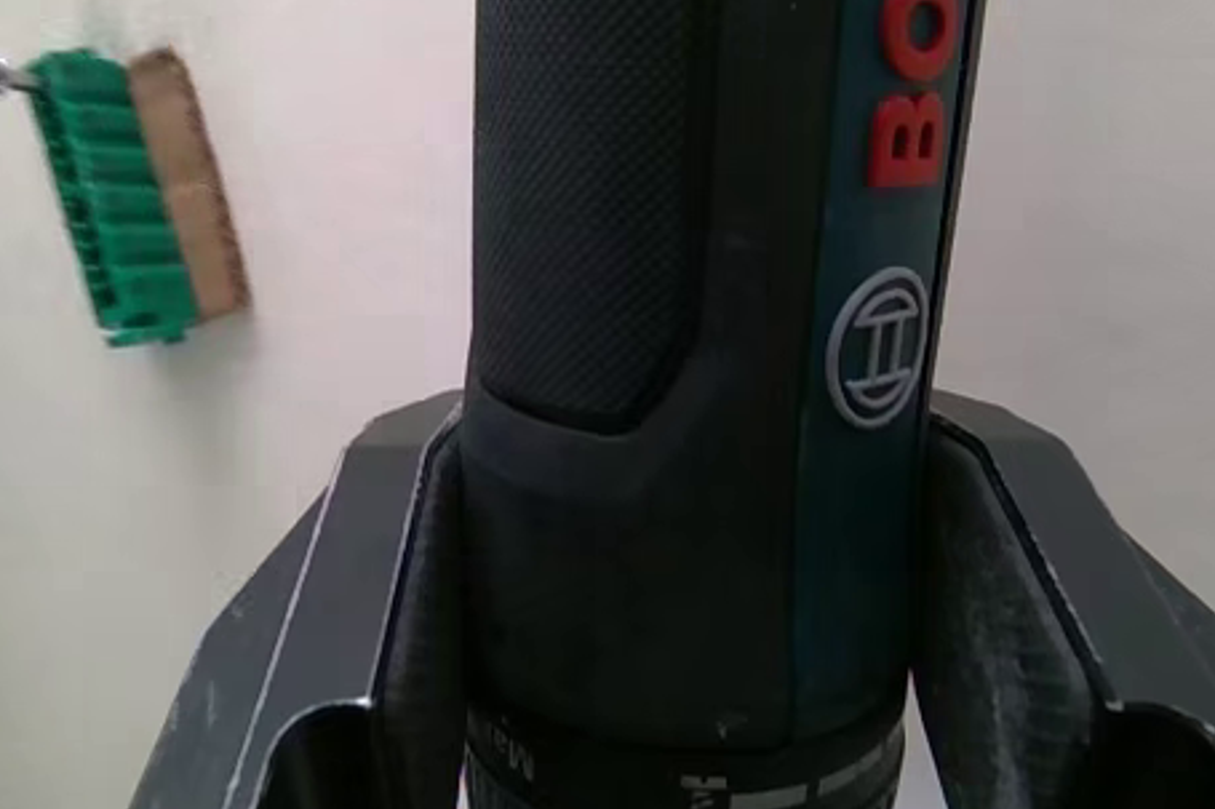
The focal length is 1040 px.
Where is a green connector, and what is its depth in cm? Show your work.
Pixel: (81, 97)
Edges: (68, 54), (155, 340)
Apparent size = sqrt((155 - 68)**2 + (340 - 54)**2) = 299 px
True size ~ 4.7 cm
Distance from the camera = focal length * true size / apparent size = 1040 * 4.7 / 299 = 16.3 cm
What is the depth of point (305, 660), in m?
0.062
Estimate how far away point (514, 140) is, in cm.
7.0
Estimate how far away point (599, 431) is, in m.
0.070
